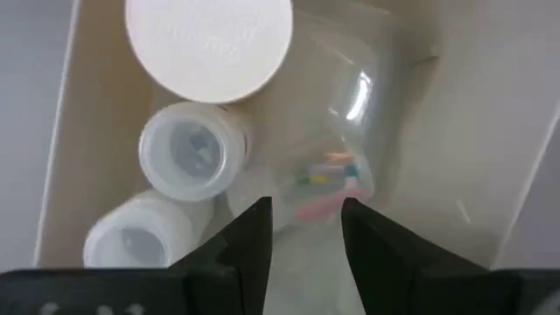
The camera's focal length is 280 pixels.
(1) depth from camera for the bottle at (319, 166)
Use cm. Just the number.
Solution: 15.9
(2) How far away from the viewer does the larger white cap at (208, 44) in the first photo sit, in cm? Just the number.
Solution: 8.5
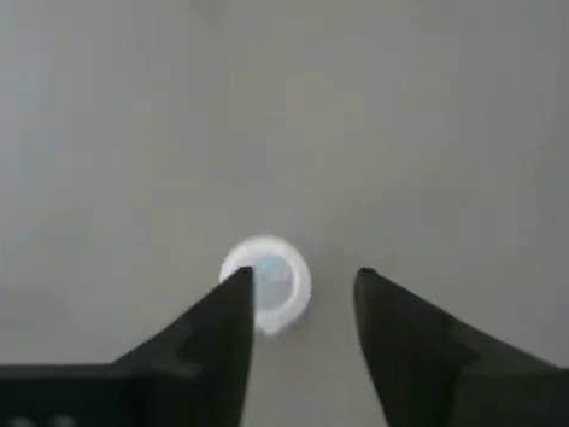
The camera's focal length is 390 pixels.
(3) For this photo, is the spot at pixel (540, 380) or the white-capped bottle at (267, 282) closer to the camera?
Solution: spot at pixel (540, 380)
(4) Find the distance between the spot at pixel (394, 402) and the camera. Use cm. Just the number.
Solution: 8.0
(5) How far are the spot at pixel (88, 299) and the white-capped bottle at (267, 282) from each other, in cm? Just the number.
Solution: 11.6
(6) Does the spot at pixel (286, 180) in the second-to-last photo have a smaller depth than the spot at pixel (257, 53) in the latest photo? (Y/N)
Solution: Y
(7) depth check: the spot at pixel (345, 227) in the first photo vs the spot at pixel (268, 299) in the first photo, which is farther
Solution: spot at pixel (268, 299) in the first photo
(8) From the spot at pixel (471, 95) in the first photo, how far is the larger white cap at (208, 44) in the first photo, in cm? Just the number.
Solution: 14.5
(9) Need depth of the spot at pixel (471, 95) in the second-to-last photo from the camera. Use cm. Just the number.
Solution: 15.5
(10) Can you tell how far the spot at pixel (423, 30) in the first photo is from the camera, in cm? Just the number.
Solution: 15.0
